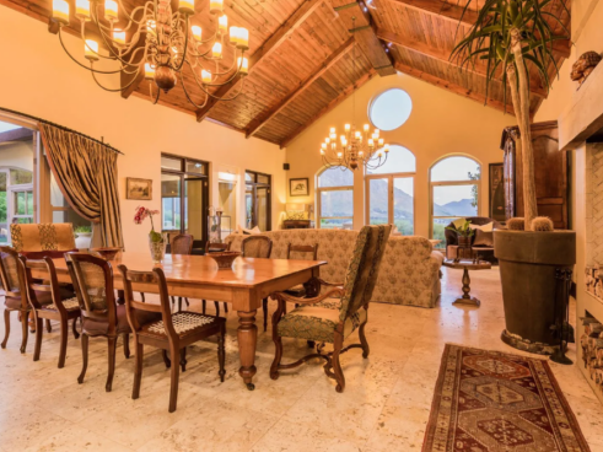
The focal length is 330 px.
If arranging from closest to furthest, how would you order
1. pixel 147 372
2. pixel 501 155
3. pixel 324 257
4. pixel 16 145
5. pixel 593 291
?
1. pixel 593 291
2. pixel 147 372
3. pixel 324 257
4. pixel 16 145
5. pixel 501 155

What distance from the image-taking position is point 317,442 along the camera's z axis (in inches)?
60.9

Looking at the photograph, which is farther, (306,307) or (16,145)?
(16,145)

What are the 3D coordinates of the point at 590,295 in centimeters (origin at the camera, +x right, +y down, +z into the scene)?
(176, 42, 188)

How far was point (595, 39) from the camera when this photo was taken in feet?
6.33

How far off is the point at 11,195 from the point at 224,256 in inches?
246

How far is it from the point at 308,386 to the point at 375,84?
8482 millimetres

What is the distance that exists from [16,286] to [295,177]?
7857mm

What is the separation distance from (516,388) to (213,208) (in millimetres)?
6559

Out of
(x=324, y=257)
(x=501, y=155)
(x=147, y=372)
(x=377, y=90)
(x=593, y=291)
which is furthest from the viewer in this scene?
(x=377, y=90)

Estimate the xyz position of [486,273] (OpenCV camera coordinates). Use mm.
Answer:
(3401, 861, 5783)

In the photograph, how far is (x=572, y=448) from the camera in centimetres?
138

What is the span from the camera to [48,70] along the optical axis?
15.9 feet

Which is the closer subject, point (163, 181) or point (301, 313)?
point (301, 313)

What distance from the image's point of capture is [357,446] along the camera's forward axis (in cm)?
150

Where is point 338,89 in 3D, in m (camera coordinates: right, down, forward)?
(1.03, -3.72, 8.83)

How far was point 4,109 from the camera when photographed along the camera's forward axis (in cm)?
438

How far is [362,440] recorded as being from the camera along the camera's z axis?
1542mm

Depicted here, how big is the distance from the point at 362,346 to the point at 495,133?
7162 mm

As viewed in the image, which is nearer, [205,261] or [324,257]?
[205,261]

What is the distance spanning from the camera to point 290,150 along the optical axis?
10.2 meters

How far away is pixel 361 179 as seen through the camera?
9.20m

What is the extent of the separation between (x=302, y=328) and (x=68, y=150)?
186 inches
